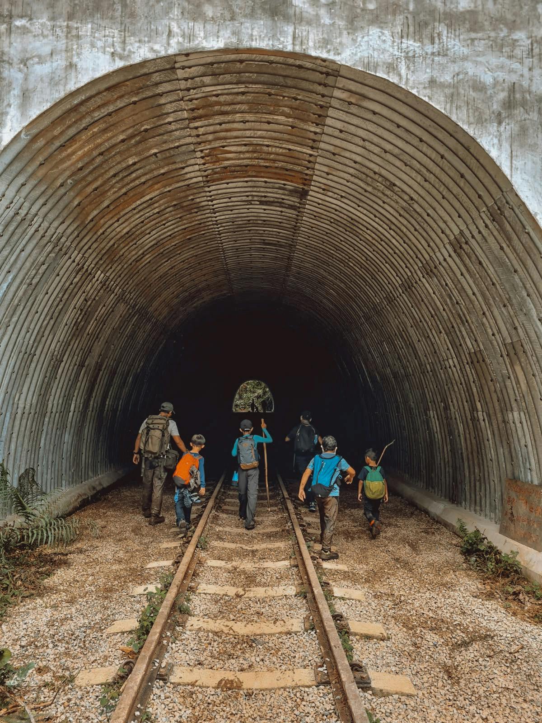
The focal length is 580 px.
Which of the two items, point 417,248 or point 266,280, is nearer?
point 417,248

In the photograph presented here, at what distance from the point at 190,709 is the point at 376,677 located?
50.8 inches

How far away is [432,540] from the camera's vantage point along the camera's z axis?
25.7ft

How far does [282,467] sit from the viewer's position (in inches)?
674

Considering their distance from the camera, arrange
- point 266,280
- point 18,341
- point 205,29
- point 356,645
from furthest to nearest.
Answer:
point 266,280 → point 18,341 → point 205,29 → point 356,645

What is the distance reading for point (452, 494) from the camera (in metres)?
8.91

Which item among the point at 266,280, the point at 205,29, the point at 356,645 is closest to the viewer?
the point at 356,645

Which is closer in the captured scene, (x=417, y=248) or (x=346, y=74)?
(x=346, y=74)

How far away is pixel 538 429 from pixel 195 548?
4.16 meters

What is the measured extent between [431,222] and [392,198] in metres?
0.61

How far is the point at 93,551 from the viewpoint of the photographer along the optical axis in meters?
7.09

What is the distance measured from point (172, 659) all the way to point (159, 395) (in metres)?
12.0

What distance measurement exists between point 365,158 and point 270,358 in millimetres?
16780

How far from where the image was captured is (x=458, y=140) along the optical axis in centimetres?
566

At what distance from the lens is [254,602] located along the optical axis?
5.46 meters

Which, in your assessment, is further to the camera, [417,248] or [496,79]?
[417,248]

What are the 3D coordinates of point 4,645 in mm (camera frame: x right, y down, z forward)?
(-2054, 2193, 4457)

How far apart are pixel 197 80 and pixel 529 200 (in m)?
3.50

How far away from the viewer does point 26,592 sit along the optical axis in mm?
5516

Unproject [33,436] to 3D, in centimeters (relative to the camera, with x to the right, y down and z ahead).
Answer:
(-318, 100, 773)

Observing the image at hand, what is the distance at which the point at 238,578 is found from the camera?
6.22 meters

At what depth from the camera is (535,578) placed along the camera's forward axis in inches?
231

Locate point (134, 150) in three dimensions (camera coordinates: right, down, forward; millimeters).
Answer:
(-1554, -2410, 6594)
